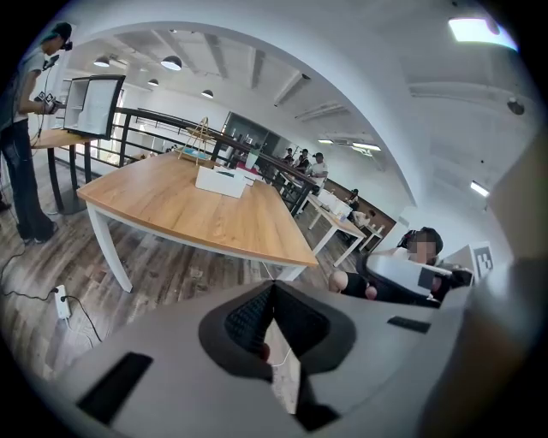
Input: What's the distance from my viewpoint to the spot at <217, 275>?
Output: About 102.9 cm.
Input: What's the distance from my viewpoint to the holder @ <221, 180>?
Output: About 59.7 cm.
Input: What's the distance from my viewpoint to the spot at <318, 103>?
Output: About 343.0 cm.
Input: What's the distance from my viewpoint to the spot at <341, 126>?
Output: About 394.9 cm.
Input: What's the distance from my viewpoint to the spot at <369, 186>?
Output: About 413.1 cm.
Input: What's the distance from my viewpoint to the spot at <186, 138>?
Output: About 406.7 cm.
